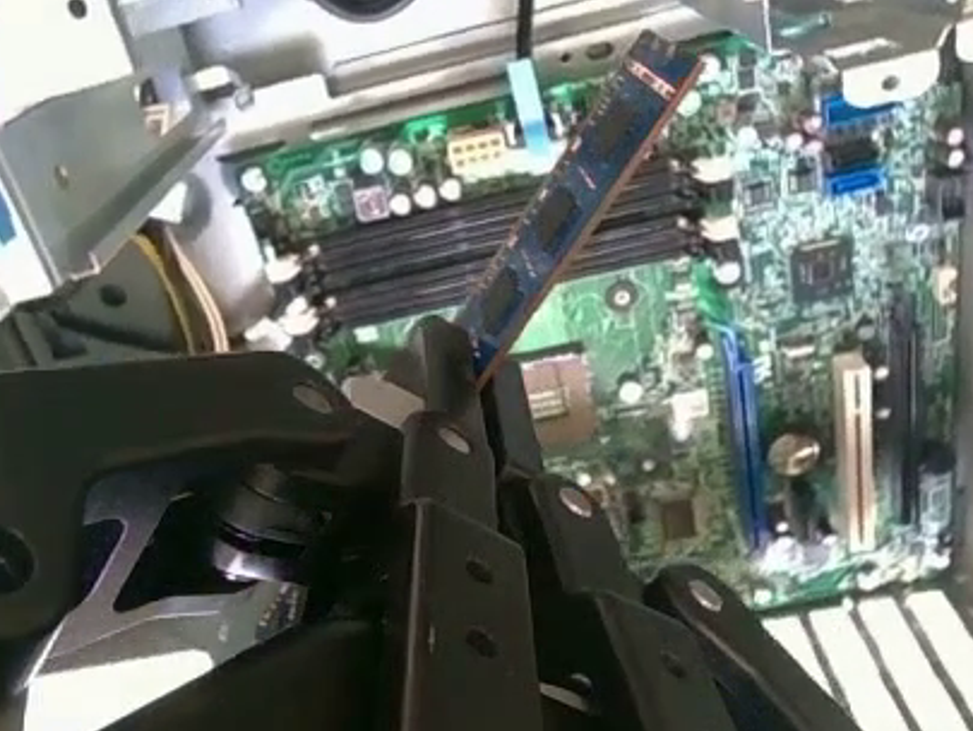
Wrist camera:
Q: the small square chip seen at (820, 263), width
Give it in inches. Reply in plain English.
A: To fit around the small square chip seen at (820, 263), the fingers should spread 0.9 inches.
